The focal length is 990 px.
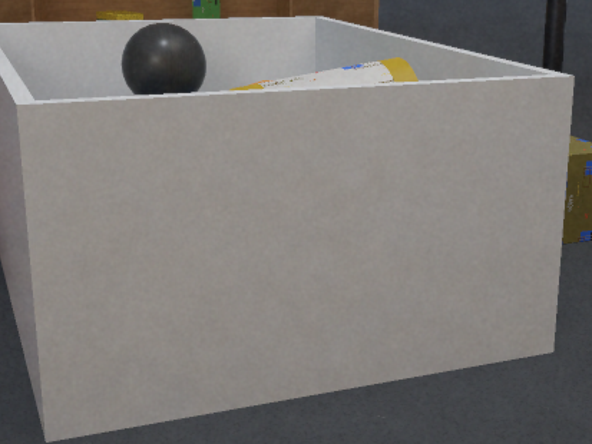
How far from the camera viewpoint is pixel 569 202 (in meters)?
0.796

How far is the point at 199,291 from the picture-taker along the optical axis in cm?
51.0

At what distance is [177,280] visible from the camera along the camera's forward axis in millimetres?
504

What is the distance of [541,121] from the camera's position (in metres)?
0.551

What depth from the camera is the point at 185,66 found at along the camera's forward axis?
2.546 feet

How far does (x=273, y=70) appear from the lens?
2.959ft

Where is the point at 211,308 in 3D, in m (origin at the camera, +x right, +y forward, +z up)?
(-0.043, 0.514, -0.045)

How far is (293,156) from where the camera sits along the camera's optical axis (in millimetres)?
507

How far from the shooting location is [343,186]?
521mm

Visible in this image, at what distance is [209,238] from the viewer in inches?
19.82

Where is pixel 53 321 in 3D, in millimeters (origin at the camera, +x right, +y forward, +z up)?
(-117, 488, -48)
